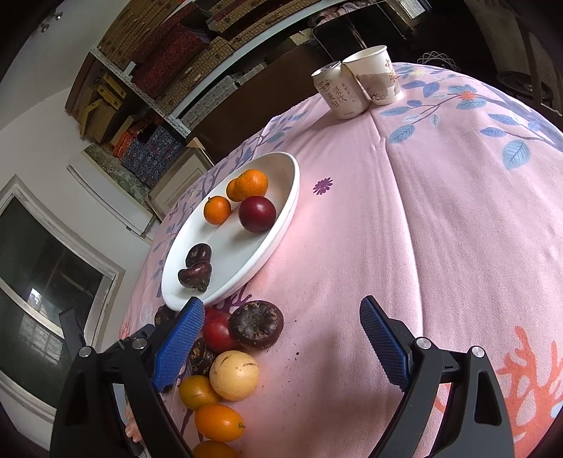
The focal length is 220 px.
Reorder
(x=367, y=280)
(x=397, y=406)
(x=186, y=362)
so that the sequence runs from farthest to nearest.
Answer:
1. (x=186, y=362)
2. (x=367, y=280)
3. (x=397, y=406)

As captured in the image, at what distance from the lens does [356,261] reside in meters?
0.158

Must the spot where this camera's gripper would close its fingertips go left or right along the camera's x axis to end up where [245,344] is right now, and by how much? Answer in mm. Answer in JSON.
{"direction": "left", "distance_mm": 30}

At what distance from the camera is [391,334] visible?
7.4 centimetres

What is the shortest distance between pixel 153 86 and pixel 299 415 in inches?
53.15

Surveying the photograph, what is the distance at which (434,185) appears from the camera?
0.462 feet

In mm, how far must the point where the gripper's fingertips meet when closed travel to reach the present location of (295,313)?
45

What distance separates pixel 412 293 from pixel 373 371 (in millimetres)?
54

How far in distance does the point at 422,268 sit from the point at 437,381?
0.291 ft

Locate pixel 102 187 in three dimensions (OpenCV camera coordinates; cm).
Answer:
(-128.5, -37.6, 110.6)

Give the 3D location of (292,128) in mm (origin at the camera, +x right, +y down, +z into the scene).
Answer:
(20, -231, 408)

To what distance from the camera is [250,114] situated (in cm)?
101.3

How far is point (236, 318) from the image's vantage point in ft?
0.520

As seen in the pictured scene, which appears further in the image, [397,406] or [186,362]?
[186,362]

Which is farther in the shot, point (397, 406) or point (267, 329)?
point (267, 329)

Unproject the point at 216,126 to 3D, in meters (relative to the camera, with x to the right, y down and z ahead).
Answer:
(-0.376, -0.642, 1.067)

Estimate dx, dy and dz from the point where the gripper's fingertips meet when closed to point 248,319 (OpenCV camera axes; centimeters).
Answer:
(-2.8, 2.5, 3.0)

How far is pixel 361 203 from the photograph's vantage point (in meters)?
0.186

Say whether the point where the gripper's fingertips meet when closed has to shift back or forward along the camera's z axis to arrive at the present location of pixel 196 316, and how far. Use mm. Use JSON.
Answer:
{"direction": "back", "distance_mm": 29}

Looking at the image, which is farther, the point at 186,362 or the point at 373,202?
the point at 186,362

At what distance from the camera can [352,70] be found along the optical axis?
0.232 meters

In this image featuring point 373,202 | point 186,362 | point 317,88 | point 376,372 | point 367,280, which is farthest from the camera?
point 317,88

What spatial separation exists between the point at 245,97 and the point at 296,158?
0.908m

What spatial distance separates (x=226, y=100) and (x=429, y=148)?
1.128 meters

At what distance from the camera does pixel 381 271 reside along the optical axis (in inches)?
5.49

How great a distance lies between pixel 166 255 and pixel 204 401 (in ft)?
1.313

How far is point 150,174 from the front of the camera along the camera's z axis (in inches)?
53.88
